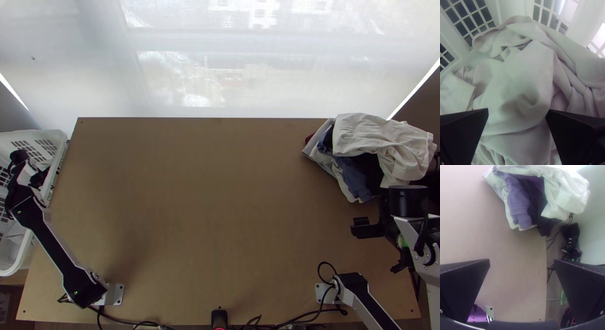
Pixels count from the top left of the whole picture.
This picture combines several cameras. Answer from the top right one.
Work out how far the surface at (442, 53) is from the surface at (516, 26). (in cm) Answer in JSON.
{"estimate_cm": 18}
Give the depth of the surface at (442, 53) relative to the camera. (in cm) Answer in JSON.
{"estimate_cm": 19}
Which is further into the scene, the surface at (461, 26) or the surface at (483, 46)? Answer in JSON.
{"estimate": "surface at (483, 46)"}
